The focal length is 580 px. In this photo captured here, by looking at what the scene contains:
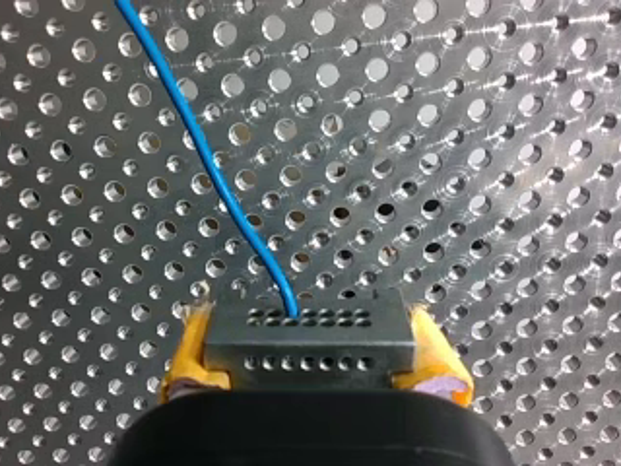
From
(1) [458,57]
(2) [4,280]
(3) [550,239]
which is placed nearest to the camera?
(1) [458,57]

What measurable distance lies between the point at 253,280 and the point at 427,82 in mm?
117

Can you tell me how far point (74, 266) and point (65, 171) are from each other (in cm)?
4.6

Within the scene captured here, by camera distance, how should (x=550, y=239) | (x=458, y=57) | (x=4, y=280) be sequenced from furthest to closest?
1. (x=4, y=280)
2. (x=550, y=239)
3. (x=458, y=57)

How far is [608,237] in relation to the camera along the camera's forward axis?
0.846 ft

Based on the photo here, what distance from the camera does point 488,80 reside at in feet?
0.788

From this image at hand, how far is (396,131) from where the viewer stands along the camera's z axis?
24.8cm

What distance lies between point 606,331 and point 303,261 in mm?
143

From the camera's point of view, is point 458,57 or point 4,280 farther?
point 4,280

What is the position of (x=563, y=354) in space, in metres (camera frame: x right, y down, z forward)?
(0.119, 0.057, 0.276)

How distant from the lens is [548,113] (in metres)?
0.243

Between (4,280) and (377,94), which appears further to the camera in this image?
(4,280)

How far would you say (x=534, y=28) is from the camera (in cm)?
23.3

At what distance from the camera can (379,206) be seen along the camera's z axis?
0.261 meters

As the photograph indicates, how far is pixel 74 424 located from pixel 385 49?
24.2 centimetres

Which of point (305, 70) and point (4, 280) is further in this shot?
point (4, 280)

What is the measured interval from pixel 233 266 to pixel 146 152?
0.064 m

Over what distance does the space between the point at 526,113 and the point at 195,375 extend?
181mm

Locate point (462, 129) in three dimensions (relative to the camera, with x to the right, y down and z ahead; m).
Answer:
(0.064, -0.043, 0.247)

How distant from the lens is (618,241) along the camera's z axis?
0.847ft

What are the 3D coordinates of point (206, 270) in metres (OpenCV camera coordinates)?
(-0.049, 0.018, 0.273)

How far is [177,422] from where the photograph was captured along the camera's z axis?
3.43 inches

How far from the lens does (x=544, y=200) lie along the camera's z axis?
0.835 feet
